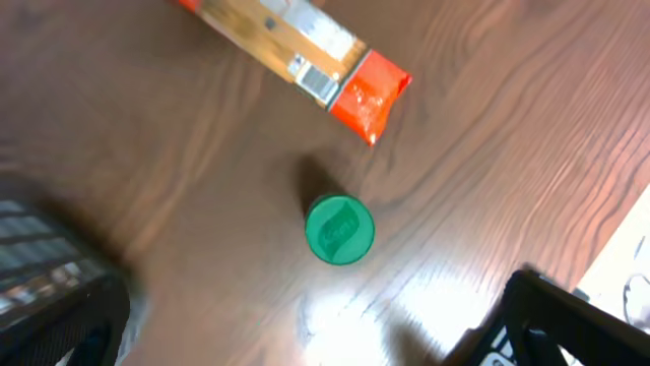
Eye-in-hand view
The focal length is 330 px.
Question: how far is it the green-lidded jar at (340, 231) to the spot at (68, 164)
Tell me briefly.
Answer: Around 13.1 in.

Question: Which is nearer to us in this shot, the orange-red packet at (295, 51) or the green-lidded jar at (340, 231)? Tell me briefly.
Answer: The green-lidded jar is in front.

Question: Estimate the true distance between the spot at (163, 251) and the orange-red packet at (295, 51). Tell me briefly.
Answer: It comes to 10.9 in.

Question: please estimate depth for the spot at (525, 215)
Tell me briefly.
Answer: Its depth is about 15.6 in.

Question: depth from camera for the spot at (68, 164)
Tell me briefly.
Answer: 15.2 in or so.

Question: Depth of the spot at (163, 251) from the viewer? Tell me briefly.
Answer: Estimated at 15.3 in.

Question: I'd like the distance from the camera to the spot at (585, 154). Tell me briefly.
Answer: Around 15.6 in.

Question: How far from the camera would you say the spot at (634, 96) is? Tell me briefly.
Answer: About 15.7 in.

